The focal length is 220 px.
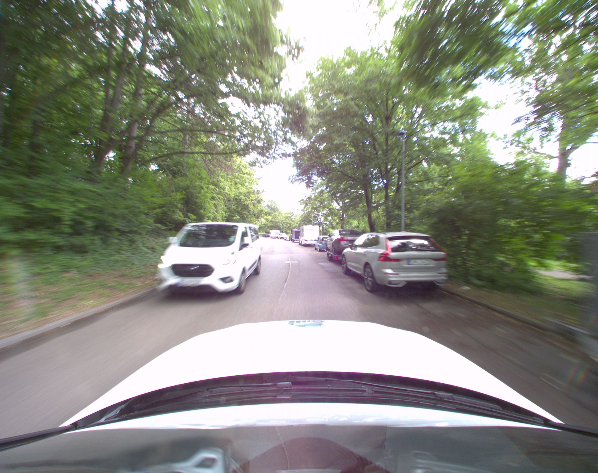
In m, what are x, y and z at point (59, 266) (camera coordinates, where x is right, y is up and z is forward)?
(-6.05, -0.76, 5.55)

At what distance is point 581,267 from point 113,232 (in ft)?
35.5

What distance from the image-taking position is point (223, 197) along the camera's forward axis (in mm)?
19921

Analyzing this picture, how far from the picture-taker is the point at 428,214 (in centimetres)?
716

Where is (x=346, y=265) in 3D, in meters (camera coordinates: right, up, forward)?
(1.68, -1.18, 8.73)

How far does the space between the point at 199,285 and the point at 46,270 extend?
3.49m

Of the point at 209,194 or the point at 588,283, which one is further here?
the point at 209,194

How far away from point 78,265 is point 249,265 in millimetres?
4509

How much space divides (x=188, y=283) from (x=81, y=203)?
3715 mm

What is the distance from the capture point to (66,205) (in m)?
5.66

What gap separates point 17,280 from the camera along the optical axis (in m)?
4.61

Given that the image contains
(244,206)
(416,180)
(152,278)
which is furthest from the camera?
(244,206)

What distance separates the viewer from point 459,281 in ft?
21.2

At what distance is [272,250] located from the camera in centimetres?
2303

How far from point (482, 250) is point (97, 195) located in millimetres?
11855

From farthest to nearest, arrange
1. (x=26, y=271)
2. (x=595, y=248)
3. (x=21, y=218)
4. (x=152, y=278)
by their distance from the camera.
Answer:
1. (x=152, y=278)
2. (x=21, y=218)
3. (x=26, y=271)
4. (x=595, y=248)

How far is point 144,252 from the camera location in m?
8.77

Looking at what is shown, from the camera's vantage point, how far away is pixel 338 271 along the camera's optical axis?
9459mm

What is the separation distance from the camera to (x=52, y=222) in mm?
6004

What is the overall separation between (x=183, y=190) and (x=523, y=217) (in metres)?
16.2

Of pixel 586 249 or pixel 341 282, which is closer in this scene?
pixel 586 249

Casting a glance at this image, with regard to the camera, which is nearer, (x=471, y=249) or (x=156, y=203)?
(x=471, y=249)

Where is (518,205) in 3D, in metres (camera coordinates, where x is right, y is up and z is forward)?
(5.80, 0.78, 6.02)
